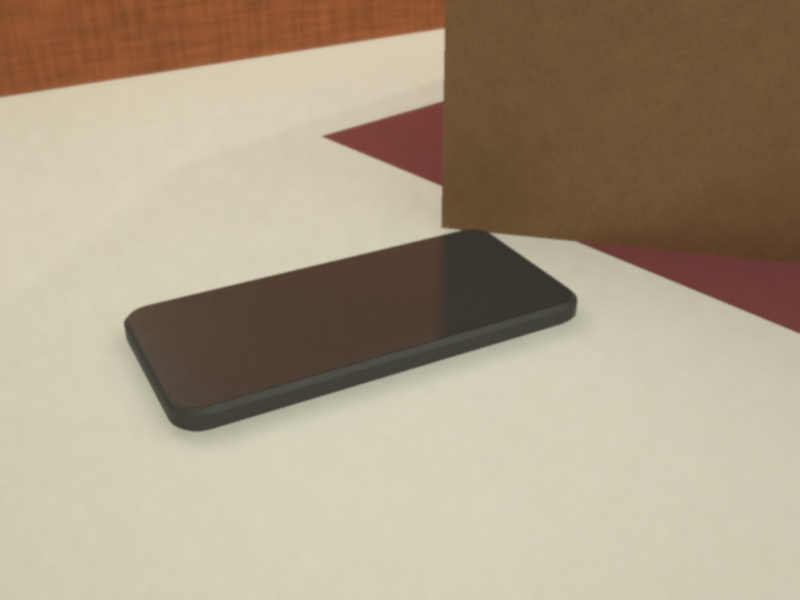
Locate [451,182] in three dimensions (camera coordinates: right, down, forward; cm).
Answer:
(2.1, -4.8, 38.4)

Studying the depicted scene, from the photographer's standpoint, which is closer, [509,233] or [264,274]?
[264,274]

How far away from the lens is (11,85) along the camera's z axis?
765mm

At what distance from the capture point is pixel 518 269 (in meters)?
0.34

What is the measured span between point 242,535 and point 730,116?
0.756ft

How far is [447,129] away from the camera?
37.4 centimetres

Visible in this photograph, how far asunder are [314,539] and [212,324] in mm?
100

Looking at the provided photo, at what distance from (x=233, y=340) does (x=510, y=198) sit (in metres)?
0.14

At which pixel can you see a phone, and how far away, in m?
(338,325), 0.311 m

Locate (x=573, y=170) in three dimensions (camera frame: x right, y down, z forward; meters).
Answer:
(0.068, -0.051, 0.369)

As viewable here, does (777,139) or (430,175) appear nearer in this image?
(777,139)

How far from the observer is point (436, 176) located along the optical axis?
17.50 inches

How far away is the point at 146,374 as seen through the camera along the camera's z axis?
295 mm

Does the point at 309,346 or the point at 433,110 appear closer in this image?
the point at 309,346

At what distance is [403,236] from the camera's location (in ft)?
1.27

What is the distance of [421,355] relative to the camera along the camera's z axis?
30.0 cm

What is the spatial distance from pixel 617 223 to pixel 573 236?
1.8 centimetres

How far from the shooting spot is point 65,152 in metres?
0.48
